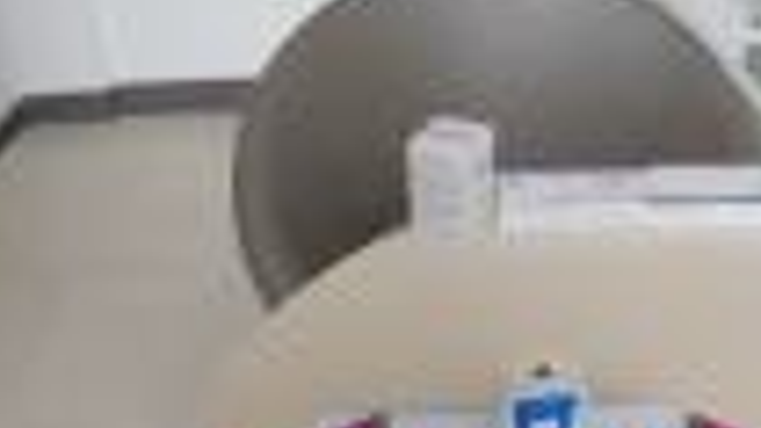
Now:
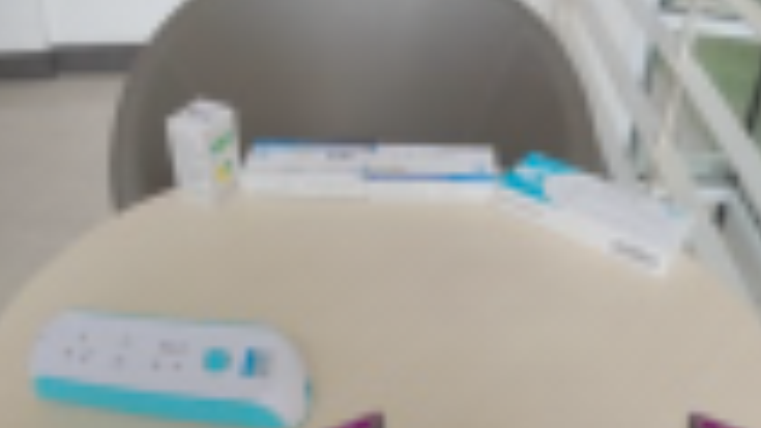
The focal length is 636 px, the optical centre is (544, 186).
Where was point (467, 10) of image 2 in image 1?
[616, 26]
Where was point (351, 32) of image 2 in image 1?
[494, 52]
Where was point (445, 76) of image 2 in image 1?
[598, 96]
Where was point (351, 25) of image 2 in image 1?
[493, 44]
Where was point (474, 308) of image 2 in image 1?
out of view
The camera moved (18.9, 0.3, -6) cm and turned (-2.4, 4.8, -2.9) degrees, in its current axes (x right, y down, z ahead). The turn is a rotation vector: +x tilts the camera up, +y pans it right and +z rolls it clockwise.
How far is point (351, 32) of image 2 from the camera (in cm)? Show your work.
In image 1: (494, 52)
Lens distortion: too large to triangulate
Depth ≈ 108.3 cm
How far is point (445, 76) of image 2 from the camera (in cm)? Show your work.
In image 1: (598, 96)
Lens distortion: small
With the camera's turn undone = (598, 96) rotated by (2.4, -4.8, 2.9) degrees = (550, 71)
Disparity in x = 550 - 445 = 105 px
Pixels from centre = 550 - 544 = 6 px
Depth = (focal length · move right - pixels from centre · move ahead) / disparity = (636 · 18.9 - 6 · (-6)) / 105 = (12020.4 - (-36)) / 105 = 12056.4 / 105 = 114.8 cm
